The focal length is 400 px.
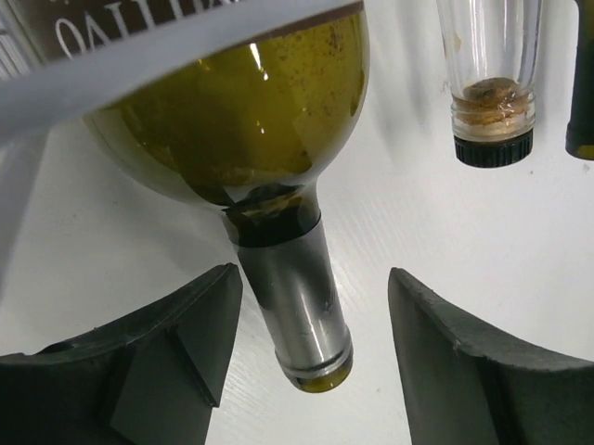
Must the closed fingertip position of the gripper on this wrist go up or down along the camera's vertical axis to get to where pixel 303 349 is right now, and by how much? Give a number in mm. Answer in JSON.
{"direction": "down", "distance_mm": 23}

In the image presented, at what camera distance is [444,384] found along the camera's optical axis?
75 mm

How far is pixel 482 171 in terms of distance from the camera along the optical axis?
0.24 metres

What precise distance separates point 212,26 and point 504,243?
0.26 metres

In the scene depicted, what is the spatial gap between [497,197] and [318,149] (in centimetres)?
19.9

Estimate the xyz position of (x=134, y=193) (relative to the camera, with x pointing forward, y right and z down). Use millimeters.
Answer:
(154, -60, -11)

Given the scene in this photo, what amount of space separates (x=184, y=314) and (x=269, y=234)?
0.03 metres

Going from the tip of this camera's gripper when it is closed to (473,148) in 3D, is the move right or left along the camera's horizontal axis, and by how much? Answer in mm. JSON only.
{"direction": "right", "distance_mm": 61}

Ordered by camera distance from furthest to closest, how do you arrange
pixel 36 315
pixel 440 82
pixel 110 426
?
pixel 440 82
pixel 36 315
pixel 110 426

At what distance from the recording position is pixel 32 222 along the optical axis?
5.61 inches

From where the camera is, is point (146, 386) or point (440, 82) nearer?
point (146, 386)

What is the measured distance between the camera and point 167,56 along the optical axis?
7.9 centimetres

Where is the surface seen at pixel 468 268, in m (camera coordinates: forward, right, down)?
(0.265, 0.116, 0.031)

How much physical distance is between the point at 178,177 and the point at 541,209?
0.910ft

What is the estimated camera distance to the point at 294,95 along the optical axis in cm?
8.7

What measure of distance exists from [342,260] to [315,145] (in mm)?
124

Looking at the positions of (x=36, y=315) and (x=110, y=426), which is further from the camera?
(x=36, y=315)

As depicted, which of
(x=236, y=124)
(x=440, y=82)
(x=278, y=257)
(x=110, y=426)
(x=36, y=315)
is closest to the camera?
(x=110, y=426)

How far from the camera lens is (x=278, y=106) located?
3.39 inches

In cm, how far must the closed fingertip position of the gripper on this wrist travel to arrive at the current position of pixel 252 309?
6.0

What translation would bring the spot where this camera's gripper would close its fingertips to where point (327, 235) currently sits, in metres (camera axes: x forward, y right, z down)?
(0.051, 0.010, -0.012)

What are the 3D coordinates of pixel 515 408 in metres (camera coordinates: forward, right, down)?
(0.049, 0.028, 0.024)

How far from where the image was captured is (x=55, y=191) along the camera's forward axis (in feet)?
0.47

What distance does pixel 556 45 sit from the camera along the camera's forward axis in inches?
8.94

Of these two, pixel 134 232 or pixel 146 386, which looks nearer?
pixel 146 386

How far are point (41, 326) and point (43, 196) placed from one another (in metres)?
0.05

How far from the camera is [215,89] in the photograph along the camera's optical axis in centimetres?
8.2
